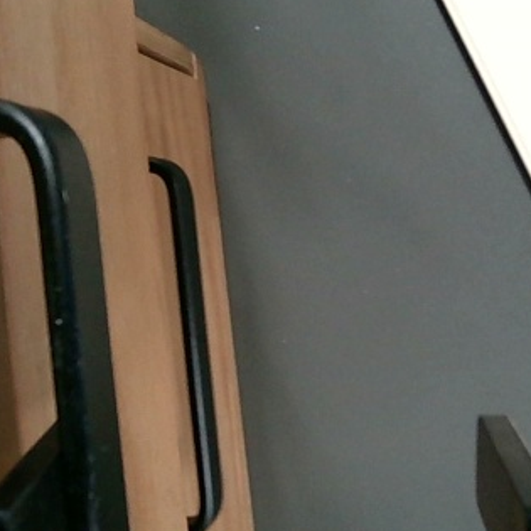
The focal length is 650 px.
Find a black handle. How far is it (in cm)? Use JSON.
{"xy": [179, 187], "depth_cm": 29.3}
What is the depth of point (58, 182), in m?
0.14
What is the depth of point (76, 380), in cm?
13.0
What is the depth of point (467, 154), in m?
0.38
